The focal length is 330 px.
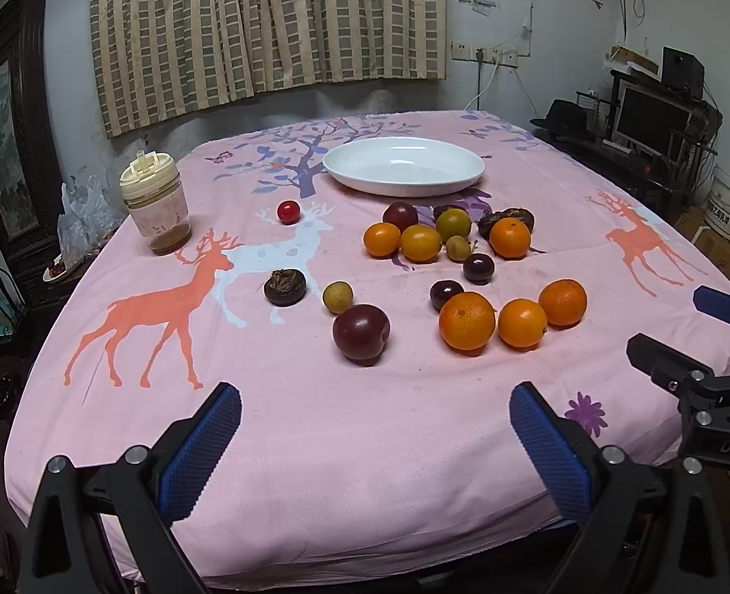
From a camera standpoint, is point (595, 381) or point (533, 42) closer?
point (595, 381)

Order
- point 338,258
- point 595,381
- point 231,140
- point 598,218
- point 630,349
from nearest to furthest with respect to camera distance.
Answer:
point 630,349 < point 595,381 < point 338,258 < point 598,218 < point 231,140

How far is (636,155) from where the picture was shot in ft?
3.05

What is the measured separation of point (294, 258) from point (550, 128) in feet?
4.58

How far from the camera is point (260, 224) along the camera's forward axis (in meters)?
0.41

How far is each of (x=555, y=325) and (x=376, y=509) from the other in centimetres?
20.4

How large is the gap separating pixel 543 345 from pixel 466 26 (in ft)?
4.80

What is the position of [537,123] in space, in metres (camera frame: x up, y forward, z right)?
(0.807, 1.213, 0.793)

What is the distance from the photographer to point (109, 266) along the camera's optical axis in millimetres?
354

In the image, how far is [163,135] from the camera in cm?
109.1

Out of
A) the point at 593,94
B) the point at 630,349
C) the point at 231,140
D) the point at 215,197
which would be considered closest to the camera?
the point at 630,349

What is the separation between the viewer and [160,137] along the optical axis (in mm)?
1091

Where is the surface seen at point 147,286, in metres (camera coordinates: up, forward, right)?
(0.012, 0.322, -0.253)

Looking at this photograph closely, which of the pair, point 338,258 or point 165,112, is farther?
point 165,112

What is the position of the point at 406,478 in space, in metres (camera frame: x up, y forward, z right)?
(-0.099, 0.159, 0.022)

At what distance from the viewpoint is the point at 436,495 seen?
5.99 inches

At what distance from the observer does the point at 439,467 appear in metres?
0.16

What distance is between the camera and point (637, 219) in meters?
0.38

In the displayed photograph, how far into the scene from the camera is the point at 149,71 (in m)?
0.84

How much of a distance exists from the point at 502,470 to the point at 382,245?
23.3 centimetres

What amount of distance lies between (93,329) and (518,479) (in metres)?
0.41

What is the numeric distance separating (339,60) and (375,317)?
3.872ft

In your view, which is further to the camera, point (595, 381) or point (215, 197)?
point (215, 197)
